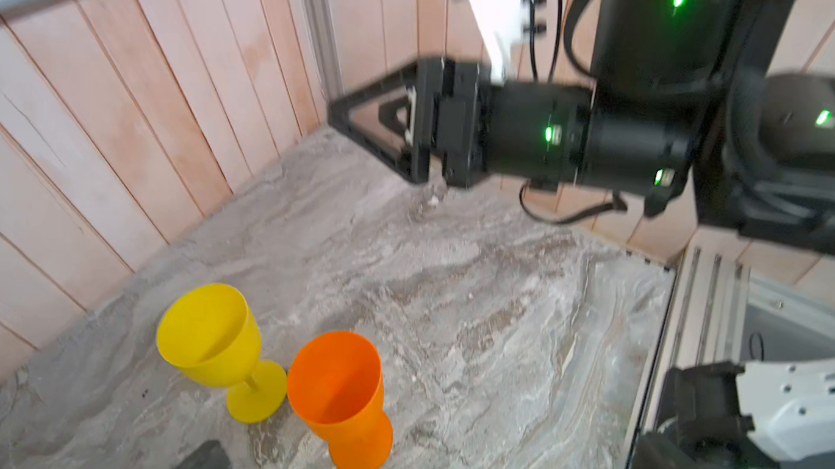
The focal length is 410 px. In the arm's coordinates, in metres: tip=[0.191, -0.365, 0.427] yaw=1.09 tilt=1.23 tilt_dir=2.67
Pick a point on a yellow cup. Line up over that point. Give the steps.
Yellow cup: at (207, 329)
Where the gripper would land: below the picture
Offset right in the picture ≈ -0.244 m
Offset up in the picture ≈ 0.198 m
Picture right, in the arm's axes = (cos(yaw), sin(yaw)) = (cos(1.09), sin(1.09)) = (0.462, 0.887)
Picture up, in the arm's axes = (-sin(yaw), cos(yaw)) = (-0.887, 0.462)
Move = offset right * picture right + offset up * picture up = -0.244 * (0.462, 0.887) + 0.198 * (-0.887, 0.462) = (-0.288, -0.125) m
Goal = tip + move = (0.191, -0.365) + (-0.288, -0.125) = (-0.097, -0.490) m
Length of the move = sqrt((-0.288)^2 + (-0.125)^2) = 0.314 m
Already lined up (within 0.02 m)? 0.314 >= 0.02, so no
